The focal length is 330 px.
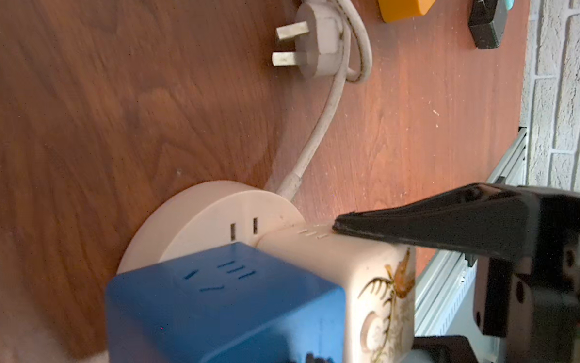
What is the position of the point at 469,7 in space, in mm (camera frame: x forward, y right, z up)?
(368, 211, 191)

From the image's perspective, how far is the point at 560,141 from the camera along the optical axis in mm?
701

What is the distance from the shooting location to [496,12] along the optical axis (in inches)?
14.43

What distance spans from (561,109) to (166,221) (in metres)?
0.85

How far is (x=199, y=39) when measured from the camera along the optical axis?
151 mm

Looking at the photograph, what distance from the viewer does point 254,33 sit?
17.1 cm

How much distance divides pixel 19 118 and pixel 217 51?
81mm

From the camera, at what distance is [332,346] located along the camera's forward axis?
108mm

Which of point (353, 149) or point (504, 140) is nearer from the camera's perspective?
point (353, 149)

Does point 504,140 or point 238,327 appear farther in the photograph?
point 504,140

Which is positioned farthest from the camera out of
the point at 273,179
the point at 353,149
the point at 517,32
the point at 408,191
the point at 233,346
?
the point at 517,32

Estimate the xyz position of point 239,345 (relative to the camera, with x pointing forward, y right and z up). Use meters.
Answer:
(0.078, -0.012, -0.036)

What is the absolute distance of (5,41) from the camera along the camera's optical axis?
108 mm

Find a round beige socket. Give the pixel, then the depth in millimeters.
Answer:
(195,218), 135 millimeters

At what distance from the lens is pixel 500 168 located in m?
0.60

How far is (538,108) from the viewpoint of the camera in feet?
2.31

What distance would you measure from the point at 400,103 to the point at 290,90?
0.463 feet
